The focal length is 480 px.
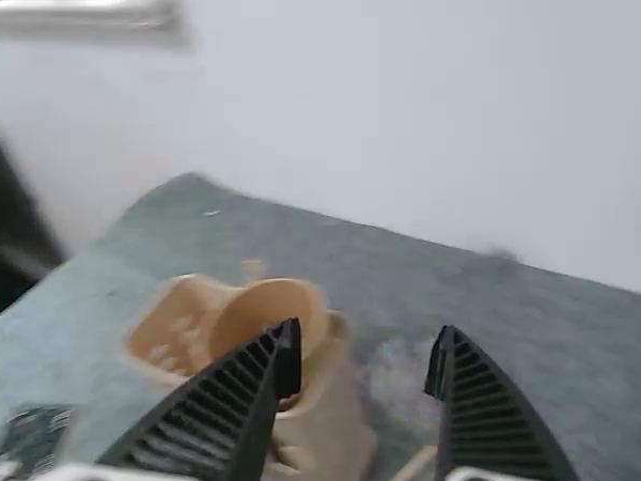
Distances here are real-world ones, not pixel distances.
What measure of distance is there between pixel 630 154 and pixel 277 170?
39.5 centimetres

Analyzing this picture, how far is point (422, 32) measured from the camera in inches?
16.17

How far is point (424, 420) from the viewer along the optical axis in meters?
0.406

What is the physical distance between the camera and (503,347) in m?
0.438

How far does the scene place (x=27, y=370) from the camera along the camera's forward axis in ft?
1.787

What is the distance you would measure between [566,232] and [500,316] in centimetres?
10.5

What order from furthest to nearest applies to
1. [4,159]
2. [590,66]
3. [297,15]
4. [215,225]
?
[4,159] > [215,225] > [297,15] > [590,66]

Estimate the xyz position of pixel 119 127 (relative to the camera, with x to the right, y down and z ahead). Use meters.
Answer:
(-0.313, -0.175, 0.765)

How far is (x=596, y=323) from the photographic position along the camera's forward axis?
435 mm

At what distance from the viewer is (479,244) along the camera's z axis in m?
0.529

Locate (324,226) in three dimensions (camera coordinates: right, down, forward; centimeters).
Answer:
(0.5, -1.8, 60.4)

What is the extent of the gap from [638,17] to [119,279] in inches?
23.35

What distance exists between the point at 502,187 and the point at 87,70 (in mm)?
598

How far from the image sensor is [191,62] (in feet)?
1.917

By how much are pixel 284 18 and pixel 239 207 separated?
0.887 feet

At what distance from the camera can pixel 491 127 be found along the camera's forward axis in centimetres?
43.2

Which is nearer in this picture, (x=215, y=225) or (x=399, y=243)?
(x=399, y=243)

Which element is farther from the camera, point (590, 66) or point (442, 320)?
point (442, 320)

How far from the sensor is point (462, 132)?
1.480 feet

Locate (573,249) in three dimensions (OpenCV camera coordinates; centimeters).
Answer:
(25.1, 0.9, 47.0)

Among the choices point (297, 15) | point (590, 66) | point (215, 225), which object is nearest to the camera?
point (590, 66)

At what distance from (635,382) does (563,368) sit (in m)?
0.055

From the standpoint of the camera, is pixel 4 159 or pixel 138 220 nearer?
pixel 138 220
